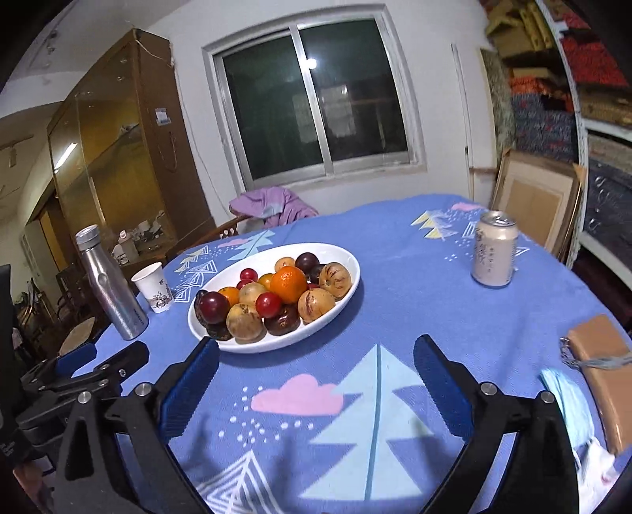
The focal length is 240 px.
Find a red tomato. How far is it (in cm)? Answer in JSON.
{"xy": [268, 304], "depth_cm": 26.4}
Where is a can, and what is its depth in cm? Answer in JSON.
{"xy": [497, 231], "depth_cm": 23.4}
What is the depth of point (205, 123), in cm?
118.7
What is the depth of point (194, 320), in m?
0.304
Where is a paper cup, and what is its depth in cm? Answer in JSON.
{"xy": [150, 280], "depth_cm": 37.6}
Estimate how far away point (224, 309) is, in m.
0.273
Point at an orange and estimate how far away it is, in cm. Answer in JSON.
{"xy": [288, 282], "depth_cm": 28.0}
